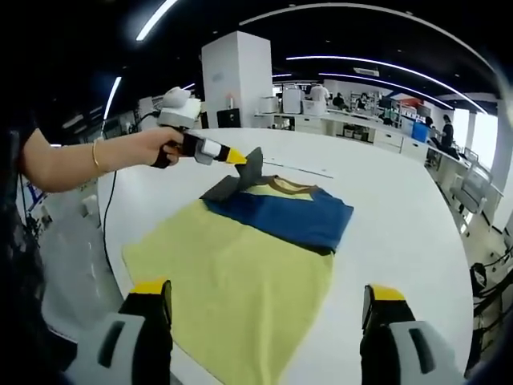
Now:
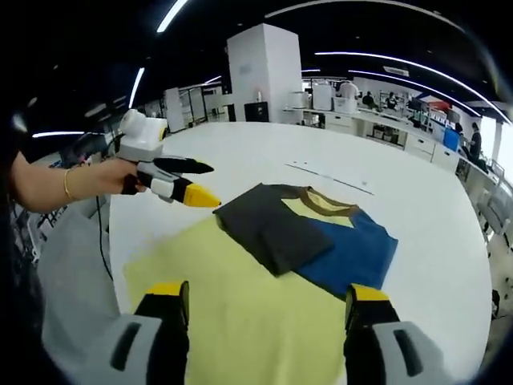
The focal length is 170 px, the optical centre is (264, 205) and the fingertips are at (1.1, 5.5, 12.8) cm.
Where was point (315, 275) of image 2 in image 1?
[284, 234]
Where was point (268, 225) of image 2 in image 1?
[244, 203]
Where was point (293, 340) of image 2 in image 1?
[271, 290]
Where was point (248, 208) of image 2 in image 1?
[226, 192]
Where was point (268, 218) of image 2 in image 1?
[243, 198]
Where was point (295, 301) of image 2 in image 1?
[270, 254]
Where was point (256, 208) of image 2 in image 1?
[232, 191]
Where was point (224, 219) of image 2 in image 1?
[208, 202]
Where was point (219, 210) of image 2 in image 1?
[203, 196]
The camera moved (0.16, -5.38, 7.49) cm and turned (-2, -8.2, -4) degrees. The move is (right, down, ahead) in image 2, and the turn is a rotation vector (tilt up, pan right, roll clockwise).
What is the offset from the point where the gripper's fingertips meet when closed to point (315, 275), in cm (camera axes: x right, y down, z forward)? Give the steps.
Match in image 1: (284, 234)
Lens distortion: too large to triangulate
Estimated depth ≈ 21.9 cm
Right of the camera ≈ 7.3 cm
Down from the camera ≈ 10.0 cm
Offset = (right, down, depth) - fingertips = (7.3, 10.0, 21.9) - (1.1, 5.5, 12.8) = (6.2, 4.5, 9.1) cm
Between the fingers? no
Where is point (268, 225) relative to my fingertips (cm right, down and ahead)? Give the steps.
Match in image 1: (244, 203)
Lens distortion: small
With the camera's turn undone = (244, 203) rotated by (2, 8.2, 4) degrees = (269, 197)
Shift in y = 197 - 225 = -28 px
Pixels from centre = 197 - 205 = -8 px
Depth = (focal length * move down - pixels from centre * move ahead) / shift = (170 * (-5.38) - (-8) * 7.49) / (-28) = (-914.6 - (-59.92)) / (-28) = -854.68 / (-28) = 30.5 cm
Right of the camera = (x - centre x) * depth / focal length = (268 - 264) * 30.5 / 170 = 0.7 cm
Down from the camera = (y - centre y) * depth / focal length = (225 - 205) * 30.5 / 170 = 3.6 cm
Offset = (right, down, depth) - fingertips = (0.7, 3.6, 30.5) - (1.1, 5.5, 12.8) = (-0.4, -1.9, 17.7) cm
Between the fingers? no
